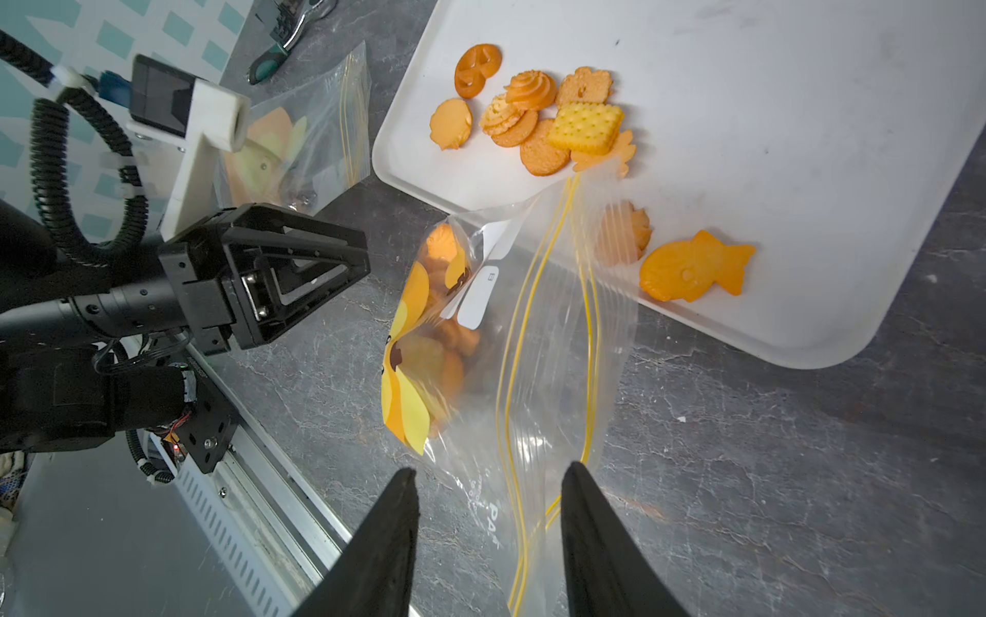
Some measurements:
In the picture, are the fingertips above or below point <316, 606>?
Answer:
above
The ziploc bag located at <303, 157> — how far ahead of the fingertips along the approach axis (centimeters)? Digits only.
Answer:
35.9
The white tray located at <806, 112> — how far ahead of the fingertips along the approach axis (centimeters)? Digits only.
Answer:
17.7
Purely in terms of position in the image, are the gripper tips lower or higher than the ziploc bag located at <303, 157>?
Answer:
lower
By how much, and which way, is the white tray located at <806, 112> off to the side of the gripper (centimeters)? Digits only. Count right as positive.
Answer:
19.7
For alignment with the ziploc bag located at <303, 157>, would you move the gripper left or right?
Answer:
left
